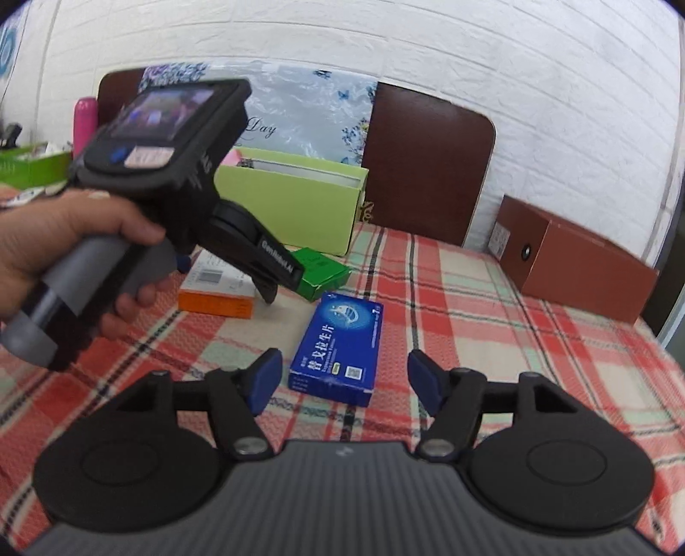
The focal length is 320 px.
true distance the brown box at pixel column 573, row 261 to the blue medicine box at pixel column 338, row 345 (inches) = 14.3
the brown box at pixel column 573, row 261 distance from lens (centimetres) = 36.2
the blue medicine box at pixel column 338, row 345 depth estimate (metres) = 0.228
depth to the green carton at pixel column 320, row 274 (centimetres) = 31.7
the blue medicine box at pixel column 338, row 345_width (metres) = 0.056
